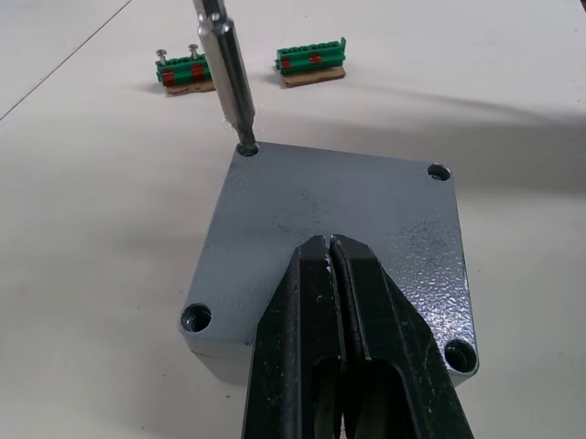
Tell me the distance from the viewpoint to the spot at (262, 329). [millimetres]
Roughly 68 millimetres.
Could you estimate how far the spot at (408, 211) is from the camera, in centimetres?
It's 11.5 centimetres away.
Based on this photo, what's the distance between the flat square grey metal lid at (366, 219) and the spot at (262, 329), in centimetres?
I get 5.6 centimetres.
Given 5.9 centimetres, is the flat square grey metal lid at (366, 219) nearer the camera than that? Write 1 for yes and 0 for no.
0
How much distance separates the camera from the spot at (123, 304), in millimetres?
That's 155 millimetres.
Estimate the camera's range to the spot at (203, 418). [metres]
I'd estimate 0.129 metres.
